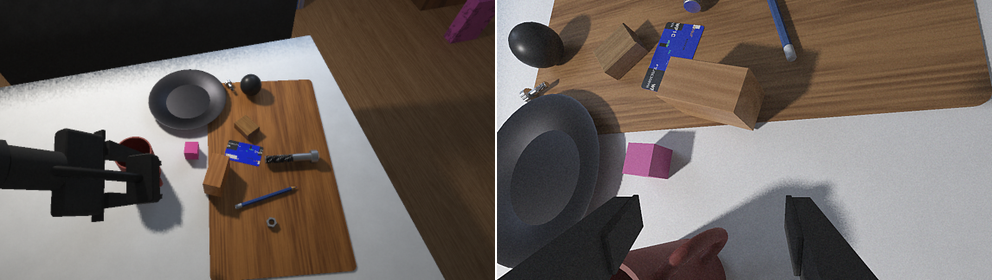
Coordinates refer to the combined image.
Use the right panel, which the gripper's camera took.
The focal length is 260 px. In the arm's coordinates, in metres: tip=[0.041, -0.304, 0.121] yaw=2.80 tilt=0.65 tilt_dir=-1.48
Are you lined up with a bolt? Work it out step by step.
Bolt: at (532, 93)
Going straight down, the gripper lands at: (783, 208)
Offset right in the picture ≈ -0.326 m
Offset up in the picture ≈ 0.145 m
Picture right, in the arm's axes = (cos(yaw), sin(yaw)) = (cos(2.80), sin(2.80)) = (-0.942, 0.335)
Picture up, in the arm's axes = (-sin(yaw), cos(yaw)) = (-0.335, -0.942)
Move = offset right × picture right + offset up × picture up = -0.326 × (-0.942, 0.335) + 0.145 × (-0.335, -0.942) = (0.259, -0.246) m
Target = tip + move = (0.041, -0.304) + (0.259, -0.246) = (0.300, -0.550) m
Distance to move = √(0.259² + (-0.246)²) = 0.357 m
Lined up (within 0.02 m)? 0.357 ≥ 0.02, so no
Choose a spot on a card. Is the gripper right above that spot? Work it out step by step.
Card: at (672, 45)
Going straight down, the gripper lands at: (783, 208)
Offset right in the picture ≈ -0.122 m
Offset up in the picture ≈ 0.179 m
Picture right, in the arm's axes = (cos(yaw), sin(yaw)) = (cos(2.80), sin(2.80)) = (-0.942, 0.335)
Picture up, in the arm's axes = (-sin(yaw), cos(yaw)) = (-0.335, -0.942)
Move = offset right × picture right + offset up × picture up = -0.122 × (-0.942, 0.335) + 0.179 × (-0.335, -0.942) = (0.055, -0.209) m
Target = tip + move = (0.041, -0.304) + (0.055, -0.209) = (0.096, -0.513) m
Distance to move = √(0.055² + (-0.209)²) = 0.216 m
Lined up (within 0.02 m)? 0.216 ≥ 0.02, so no
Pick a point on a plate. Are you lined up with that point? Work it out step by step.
Plate: at (543, 174)
Going straight down, the gripper lands at: (783, 208)
Offset right in the picture ≈ -0.289 m
Offset up in the picture ≈ 0.037 m
Picture right, in the arm's axes = (cos(yaw), sin(yaw)) = (cos(2.80), sin(2.80)) = (-0.942, 0.335)
Picture up, in the arm's axes = (-sin(yaw), cos(yaw)) = (-0.335, -0.942)
Move = offset right × picture right + offset up × picture up = -0.289 × (-0.942, 0.335) + 0.037 × (-0.335, -0.942) = (0.260, -0.132) m
Target = tip + move = (0.041, -0.304) + (0.260, -0.132) = (0.301, -0.436) m
Distance to move = √(0.260² + (-0.132)²) = 0.292 m
Lined up (within 0.02 m)? 0.292 ≥ 0.02, so no
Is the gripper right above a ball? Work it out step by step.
Ball: at (536, 45)
Going straight down, the gripper lands at: (783, 208)
Offset right in the picture ≈ -0.287 m
Offset up in the picture ≈ 0.189 m
Picture right, in the arm's axes = (cos(yaw), sin(yaw)) = (cos(2.80), sin(2.80)) = (-0.942, 0.335)
Picture up, in the arm's axes = (-sin(yaw), cos(yaw)) = (-0.335, -0.942)
Move = offset right × picture right + offset up × picture up = -0.287 × (-0.942, 0.335) + 0.189 × (-0.335, -0.942) = (0.207, -0.274) m
Target = tip + move = (0.041, -0.304) + (0.207, -0.274) = (0.248, -0.578) m
Distance to move = √(0.207² + (-0.274)²) = 0.343 m
Lined up (within 0.02 m)? 0.343 ≥ 0.02, so no
